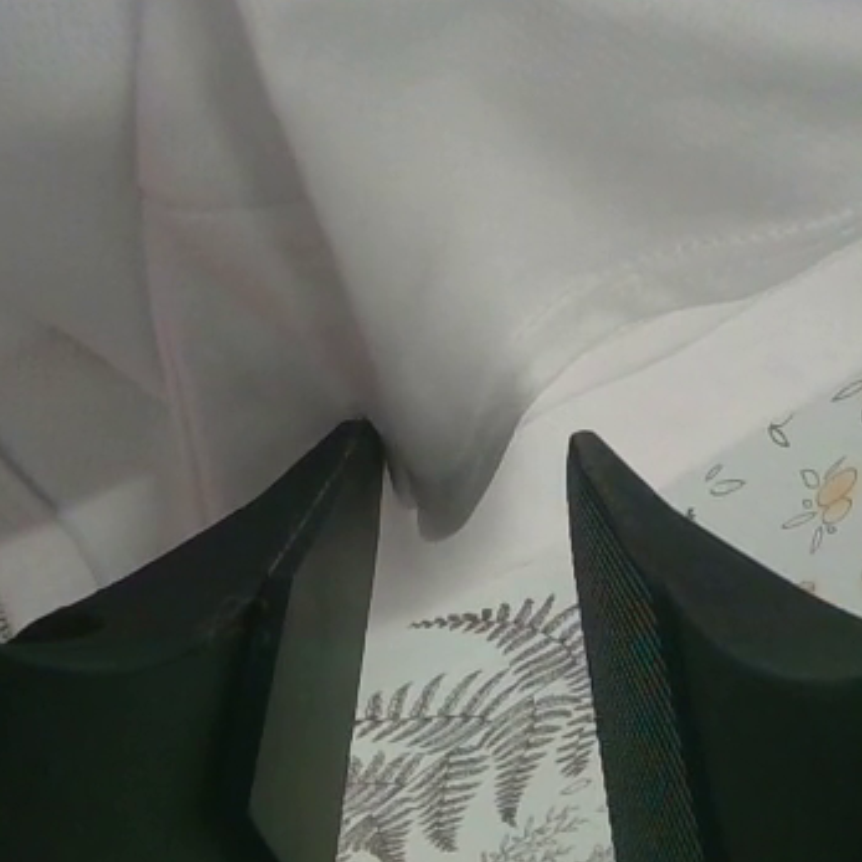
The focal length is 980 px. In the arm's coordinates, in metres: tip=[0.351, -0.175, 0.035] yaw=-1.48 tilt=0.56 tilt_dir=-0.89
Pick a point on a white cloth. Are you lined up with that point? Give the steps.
White cloth: pixel (508, 45)
Spot straight below the gripper: (445, 421)
Offset right in the image ≈ 0.009 m
Offset up in the image ≈ 0.058 m
Image right, in the arm's axes = (cos(yaw), sin(yaw)) = (cos(-1.48), sin(-1.48)) = (0.091, -0.996)
Image up, in the arm's axes = (-sin(yaw), cos(yaw)) = (0.996, 0.091)
Move = offset right × image right + offset up × image up = 0.009 × (0.091, -0.996) + 0.058 × (0.996, 0.091) = (0.059, -0.004) m
New position = tip + move = (0.351, -0.175) + (0.059, -0.004) = (0.410, -0.179) m
Distance to move = √(0.059² + (-0.004)²) = 0.059 m
Lined up (within 0.02 m)? 0.059 ≥ 0.02, so no
